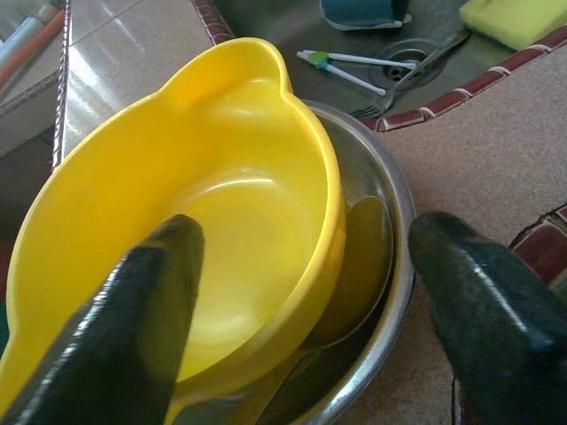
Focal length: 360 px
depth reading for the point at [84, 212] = 153 mm
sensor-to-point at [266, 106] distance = 144 mm
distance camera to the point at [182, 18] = 308 mm
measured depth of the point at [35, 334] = 121 mm
